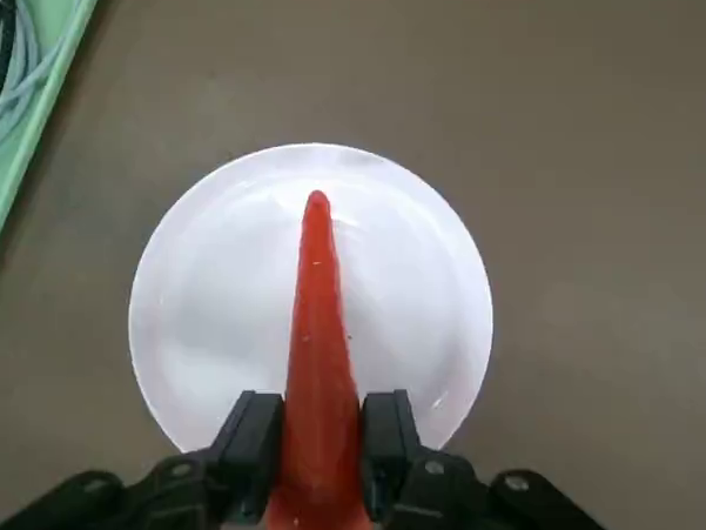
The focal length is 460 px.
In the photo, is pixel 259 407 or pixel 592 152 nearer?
pixel 259 407

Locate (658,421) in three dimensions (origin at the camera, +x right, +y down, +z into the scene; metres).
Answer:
(0.180, 0.092, 0.264)

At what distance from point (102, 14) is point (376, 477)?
261 mm

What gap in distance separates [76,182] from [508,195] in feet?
0.763

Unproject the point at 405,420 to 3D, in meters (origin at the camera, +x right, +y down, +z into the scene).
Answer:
(0.014, 0.042, 0.124)

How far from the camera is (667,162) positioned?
261 millimetres

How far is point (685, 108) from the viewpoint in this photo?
26.1 cm

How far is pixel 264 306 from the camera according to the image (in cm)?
24.1

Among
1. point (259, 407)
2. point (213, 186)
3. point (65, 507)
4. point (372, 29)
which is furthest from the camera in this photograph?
point (372, 29)

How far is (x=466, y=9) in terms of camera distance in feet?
0.824

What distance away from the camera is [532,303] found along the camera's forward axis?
257 mm

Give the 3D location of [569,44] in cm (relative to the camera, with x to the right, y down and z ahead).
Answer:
(12.2, -12.5, 25.6)

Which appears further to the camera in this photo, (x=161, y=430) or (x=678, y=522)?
(x=678, y=522)

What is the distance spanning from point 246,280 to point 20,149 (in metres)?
0.129

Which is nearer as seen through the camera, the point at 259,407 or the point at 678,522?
the point at 259,407

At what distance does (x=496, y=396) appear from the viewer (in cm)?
25.6

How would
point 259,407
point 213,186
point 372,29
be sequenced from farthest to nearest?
point 372,29
point 213,186
point 259,407

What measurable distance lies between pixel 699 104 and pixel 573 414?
0.636ft

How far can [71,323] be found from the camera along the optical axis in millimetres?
239

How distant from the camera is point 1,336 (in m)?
0.236

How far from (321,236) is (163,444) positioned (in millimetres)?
146

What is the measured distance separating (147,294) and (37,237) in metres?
0.070

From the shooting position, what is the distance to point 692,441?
266 mm
